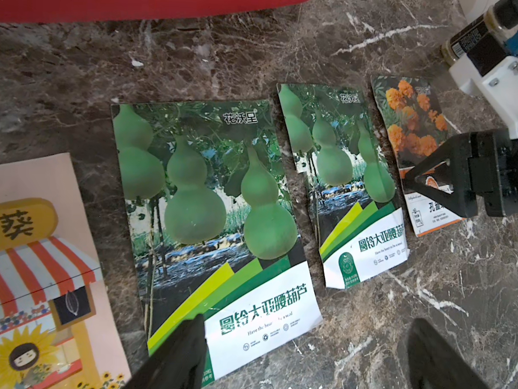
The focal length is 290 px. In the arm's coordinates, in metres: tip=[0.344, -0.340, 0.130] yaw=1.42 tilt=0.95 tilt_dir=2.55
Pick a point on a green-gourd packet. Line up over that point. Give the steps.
Green-gourd packet: pixel (207, 205)
Going straight down, the gripper lands at: (213, 313)
Offset right in the image: about -0.011 m
Offset up in the image: about 0.066 m
Image right, in the arm's axes = (cos(yaw), sin(yaw)) = (cos(1.42), sin(1.42)) = (0.150, 0.989)
Image up, in the arm's axes = (-sin(yaw), cos(yaw)) = (-0.989, 0.150)
Move = offset right * image right + offset up * image up = -0.011 * (0.150, 0.989) + 0.066 * (-0.989, 0.150) = (-0.067, -0.001) m
Goal = tip + move = (0.344, -0.340) + (-0.067, -0.001) = (0.277, -0.341) m
Distance to move = sqrt((-0.067)^2 + (-0.001)^2) = 0.067 m
Lined up to begin with (within 0.02 m)? 0.067 >= 0.02, so no
